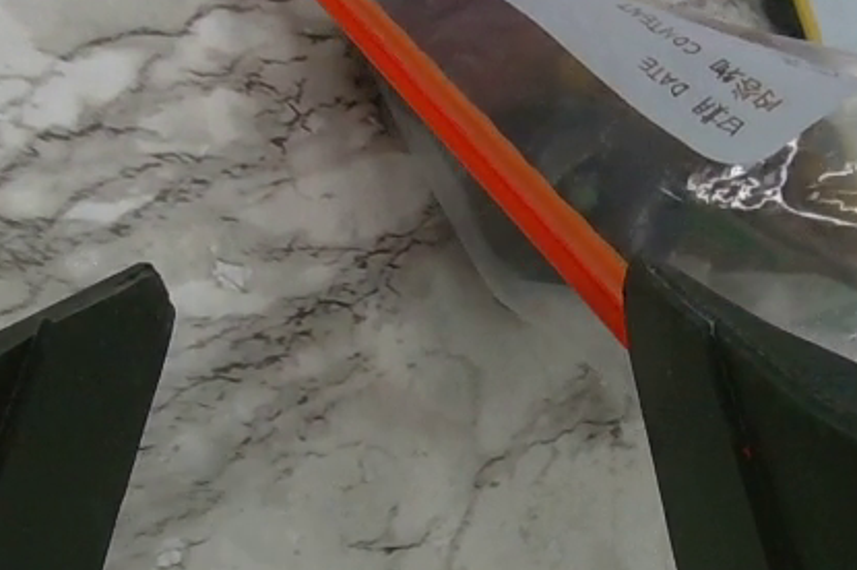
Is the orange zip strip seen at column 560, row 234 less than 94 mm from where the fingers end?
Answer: yes
